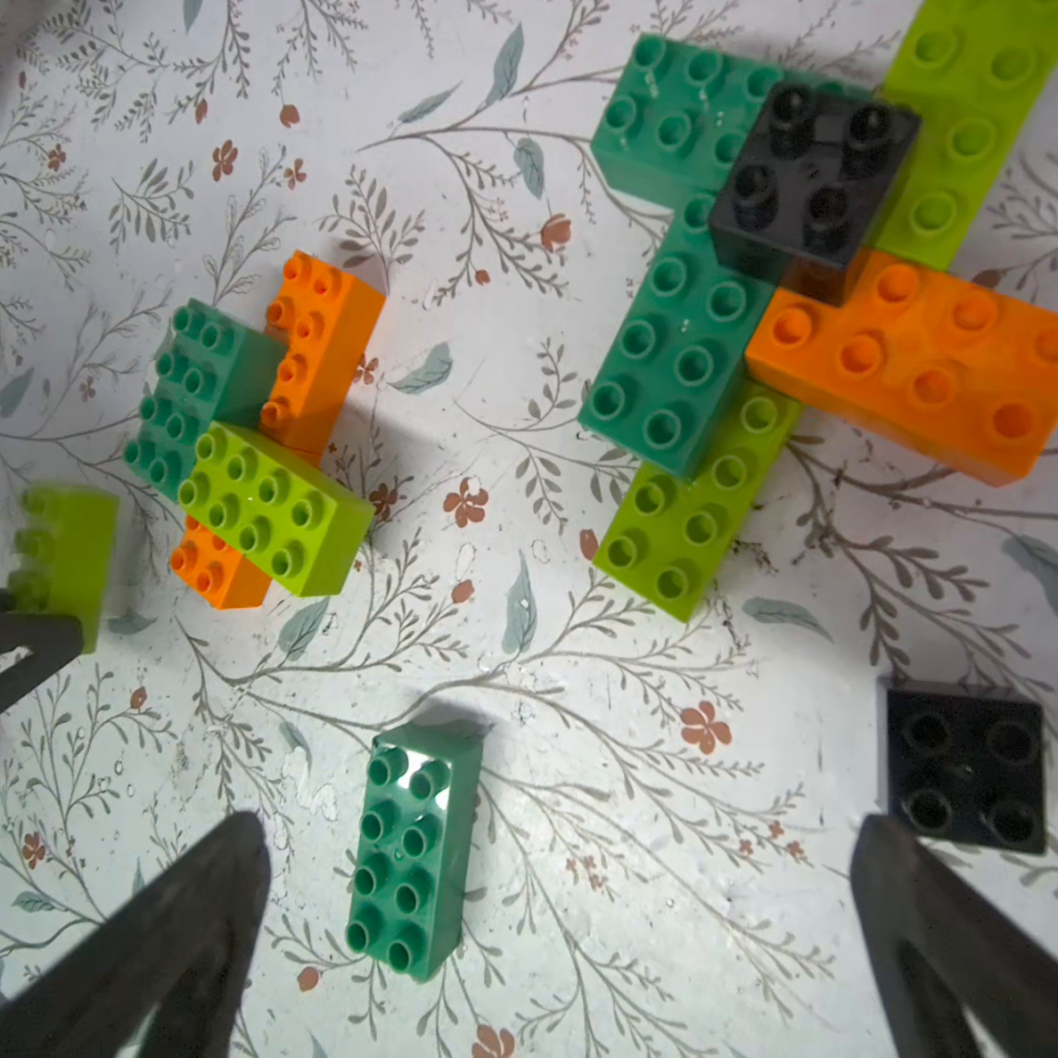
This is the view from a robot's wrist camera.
How long is the lime green brick at (268, 503) physically (cm)? Format: JSON
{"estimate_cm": 6.7}
What width must the gripper clear to close on the lime green brick at (268, 503) (cm)? Format: JSON
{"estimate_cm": 3.4}
Which is farther from the spot the photo was taken from, the lime green brick at (268, 503) or the orange brick at (934, 361)? Format: JSON
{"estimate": "lime green brick"}
Give me the direct distance from the black square at (963, 766) to the orange brick at (934, 361). (in cm) Format: JSON
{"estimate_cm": 8.8}
